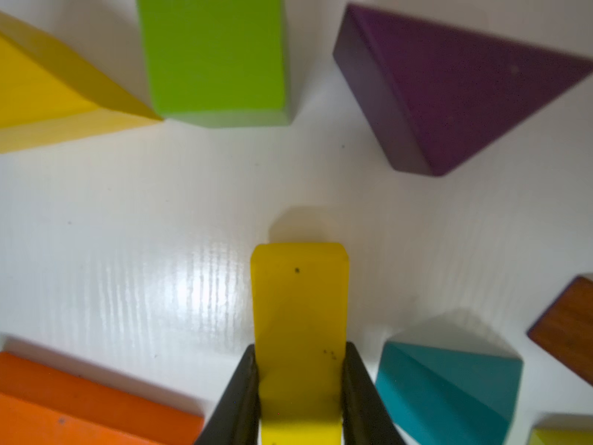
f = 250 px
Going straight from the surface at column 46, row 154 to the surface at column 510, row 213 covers 17 centimetres.
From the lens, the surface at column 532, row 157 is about 9 centimetres away.
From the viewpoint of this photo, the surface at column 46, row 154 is 9 centimetres away.
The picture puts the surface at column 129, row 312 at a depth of 10 centimetres.
